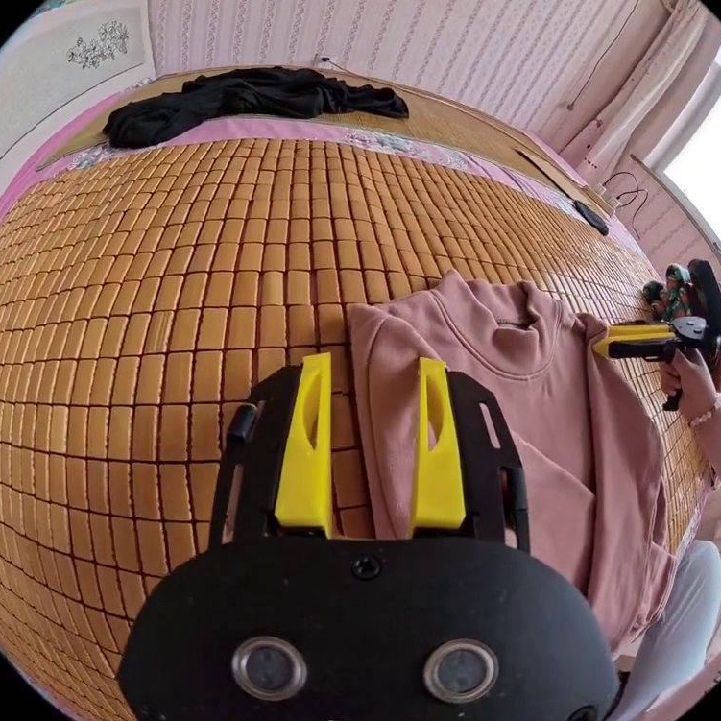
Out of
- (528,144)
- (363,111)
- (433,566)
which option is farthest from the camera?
(528,144)

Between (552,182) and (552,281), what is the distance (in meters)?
0.71

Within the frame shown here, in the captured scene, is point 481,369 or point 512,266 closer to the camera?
point 481,369

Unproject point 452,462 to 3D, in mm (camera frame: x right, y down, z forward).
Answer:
(27, 30, 75)

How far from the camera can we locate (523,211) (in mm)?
453

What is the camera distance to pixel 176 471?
0.15 metres

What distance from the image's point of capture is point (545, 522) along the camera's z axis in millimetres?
181

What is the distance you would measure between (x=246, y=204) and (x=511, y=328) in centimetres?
32.5

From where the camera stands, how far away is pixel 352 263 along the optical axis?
0.26 m

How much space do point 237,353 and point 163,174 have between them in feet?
1.12

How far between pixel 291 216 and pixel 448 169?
0.39 m

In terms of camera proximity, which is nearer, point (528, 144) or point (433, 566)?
point (433, 566)

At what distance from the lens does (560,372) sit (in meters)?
0.26

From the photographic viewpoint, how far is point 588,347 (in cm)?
27.9

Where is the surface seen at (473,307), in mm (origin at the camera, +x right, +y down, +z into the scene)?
(110, -51, 246)

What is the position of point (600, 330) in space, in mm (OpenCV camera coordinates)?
(320, -39, 273)

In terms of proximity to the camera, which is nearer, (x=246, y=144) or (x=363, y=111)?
(x=246, y=144)

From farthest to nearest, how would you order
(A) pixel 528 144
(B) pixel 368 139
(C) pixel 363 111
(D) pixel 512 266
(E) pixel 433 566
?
(A) pixel 528 144
(C) pixel 363 111
(B) pixel 368 139
(D) pixel 512 266
(E) pixel 433 566

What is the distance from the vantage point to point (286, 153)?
0.34 metres

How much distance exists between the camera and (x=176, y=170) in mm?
287

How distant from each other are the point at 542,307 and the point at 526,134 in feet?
5.52

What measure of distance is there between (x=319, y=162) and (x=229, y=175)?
0.13 meters

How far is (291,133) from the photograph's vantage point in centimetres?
39.0
